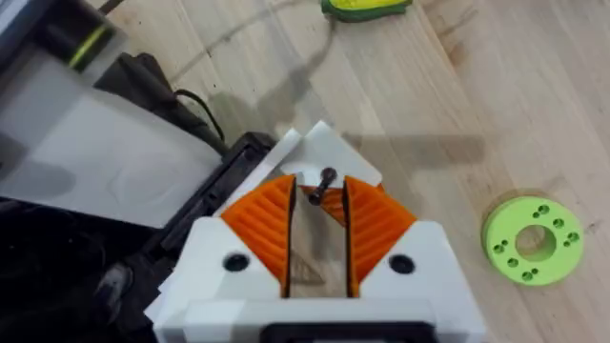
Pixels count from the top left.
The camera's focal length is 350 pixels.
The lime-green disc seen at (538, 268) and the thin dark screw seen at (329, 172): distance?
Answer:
10.2 inches
